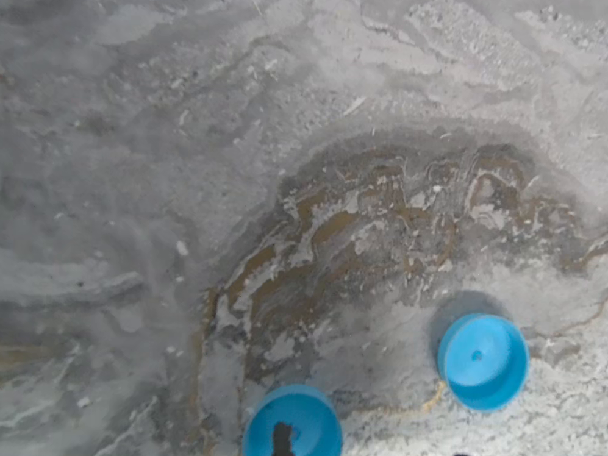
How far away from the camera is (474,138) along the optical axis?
120 mm

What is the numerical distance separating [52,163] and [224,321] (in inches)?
2.27

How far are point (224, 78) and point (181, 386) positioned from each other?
7.9 cm

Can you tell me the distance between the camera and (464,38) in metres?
0.121

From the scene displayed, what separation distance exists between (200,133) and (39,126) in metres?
0.039

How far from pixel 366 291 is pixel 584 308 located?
2.85 inches

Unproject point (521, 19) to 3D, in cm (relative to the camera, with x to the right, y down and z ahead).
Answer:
(6.8, -6.1, 12.1)

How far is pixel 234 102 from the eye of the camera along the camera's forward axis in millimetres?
120

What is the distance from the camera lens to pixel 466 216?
0.119 m

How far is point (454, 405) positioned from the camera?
0.117 m

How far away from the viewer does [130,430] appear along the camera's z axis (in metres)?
0.117

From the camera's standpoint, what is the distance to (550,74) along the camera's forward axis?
0.396ft

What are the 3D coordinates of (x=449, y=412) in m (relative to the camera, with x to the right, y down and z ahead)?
(0.045, 0.053, 0.117)

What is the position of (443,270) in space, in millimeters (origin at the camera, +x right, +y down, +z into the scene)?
(43, 12, 119)

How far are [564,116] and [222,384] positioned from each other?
128 millimetres

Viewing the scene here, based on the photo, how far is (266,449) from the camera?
110mm

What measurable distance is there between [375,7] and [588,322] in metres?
0.114

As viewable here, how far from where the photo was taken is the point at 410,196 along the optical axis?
11.9 cm
